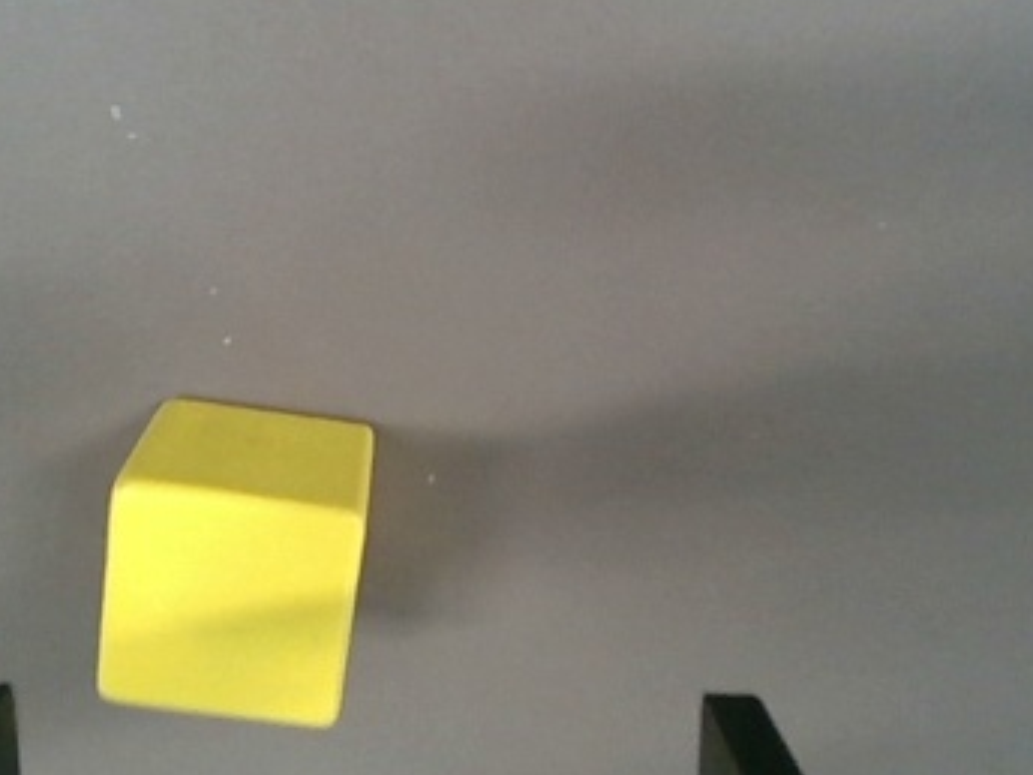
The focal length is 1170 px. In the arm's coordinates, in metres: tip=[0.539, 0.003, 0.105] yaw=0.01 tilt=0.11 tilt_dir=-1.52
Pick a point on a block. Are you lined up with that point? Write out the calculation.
Block: at (235, 548)
Where the gripper would land: (392, 438)
Error right in the picture ≈ -0.029 m
Error up in the picture ≈ -0.005 m
Picture right, in the arm's axes = (cos(yaw), sin(yaw)) = (cos(0.01), sin(0.01)) = (1.000, 0.010)
Picture up, in the arm's axes = (-sin(yaw), cos(yaw)) = (-0.010, 1.000)
Move = error right · picture right + error up · picture up = -0.029 · (1.000, 0.010) + (-0.005) · (-0.010, 1.000) = (-0.029, -0.005) m
Goal = tip + move = (0.539, 0.003) + (-0.029, -0.005) = (0.510, -0.002) m
Length of the move = √((-0.029)² + (-0.005)²) = 0.029 m
Lined up (within 0.02 m)? 0.029 ≥ 0.02, so no
